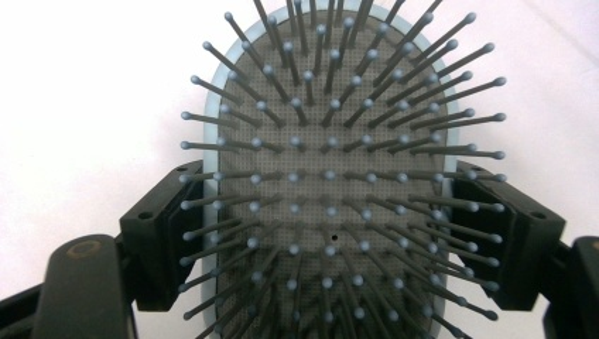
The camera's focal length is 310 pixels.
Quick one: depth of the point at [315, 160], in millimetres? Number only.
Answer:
82
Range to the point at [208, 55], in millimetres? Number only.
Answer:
125
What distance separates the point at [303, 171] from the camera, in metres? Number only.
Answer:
0.083
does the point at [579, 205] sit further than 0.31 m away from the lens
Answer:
no
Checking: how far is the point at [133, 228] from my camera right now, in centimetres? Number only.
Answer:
6.5
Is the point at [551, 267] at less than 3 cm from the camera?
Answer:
no
